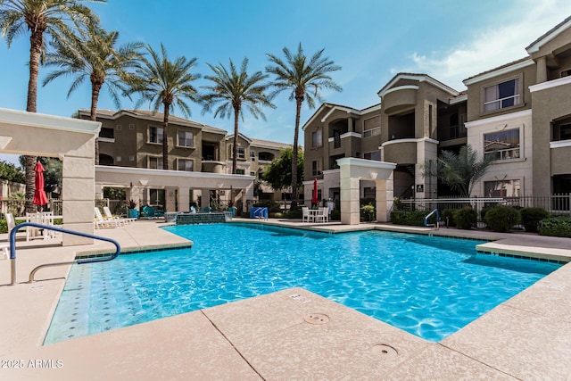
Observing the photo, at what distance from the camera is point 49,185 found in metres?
33.9

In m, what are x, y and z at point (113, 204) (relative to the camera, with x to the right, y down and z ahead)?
(-16.95, 1.41, 28.41)

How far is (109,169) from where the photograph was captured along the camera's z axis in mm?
19719

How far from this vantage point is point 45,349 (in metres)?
2.86

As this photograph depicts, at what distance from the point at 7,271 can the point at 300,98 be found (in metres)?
22.6

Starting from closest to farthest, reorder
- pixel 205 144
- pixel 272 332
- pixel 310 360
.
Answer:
pixel 310 360 < pixel 272 332 < pixel 205 144

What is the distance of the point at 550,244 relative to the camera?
956cm

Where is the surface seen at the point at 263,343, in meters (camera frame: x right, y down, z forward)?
(-0.22, 1.57, 2.94)

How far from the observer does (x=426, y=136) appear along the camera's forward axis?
71.5 feet

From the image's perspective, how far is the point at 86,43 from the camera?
699 inches

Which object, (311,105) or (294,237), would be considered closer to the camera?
(294,237)

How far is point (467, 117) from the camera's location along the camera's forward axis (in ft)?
68.0

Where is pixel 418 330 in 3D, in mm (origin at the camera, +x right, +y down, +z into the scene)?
(2070, 2174, 4469)

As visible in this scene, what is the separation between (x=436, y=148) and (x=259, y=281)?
21109 mm

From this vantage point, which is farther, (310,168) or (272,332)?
(310,168)

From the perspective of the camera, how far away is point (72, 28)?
1582 cm

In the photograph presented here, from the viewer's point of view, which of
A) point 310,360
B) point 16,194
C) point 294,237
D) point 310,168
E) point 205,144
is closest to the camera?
point 310,360

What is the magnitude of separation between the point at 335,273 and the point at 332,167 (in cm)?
2281

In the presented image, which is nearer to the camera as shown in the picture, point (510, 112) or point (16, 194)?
point (510, 112)

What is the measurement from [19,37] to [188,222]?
13595 millimetres

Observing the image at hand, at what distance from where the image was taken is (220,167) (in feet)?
123

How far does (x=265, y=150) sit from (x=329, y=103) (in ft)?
59.9

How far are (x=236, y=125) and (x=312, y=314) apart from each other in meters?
26.0
